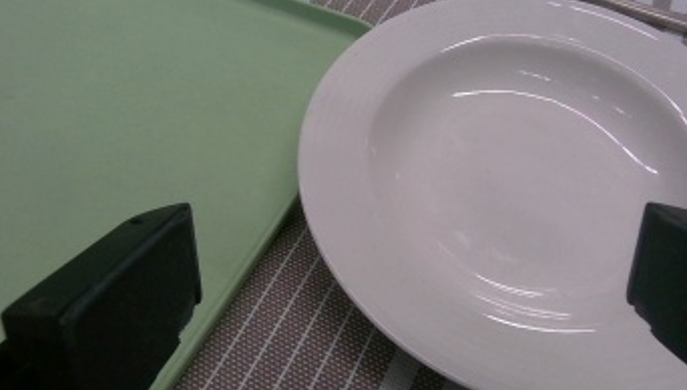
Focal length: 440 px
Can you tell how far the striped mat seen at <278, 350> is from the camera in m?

Measured from the camera, the striped mat seen at <278, 350> is 0.185 m away.

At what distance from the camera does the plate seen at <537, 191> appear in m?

The distance from the camera to the plate seen at <537, 191> comes out to 0.204 m.

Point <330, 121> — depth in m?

The estimated depth of point <330, 121> from the camera is 0.204 m.

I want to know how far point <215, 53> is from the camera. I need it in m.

The camera depth at point <215, 53> is 0.278 m.

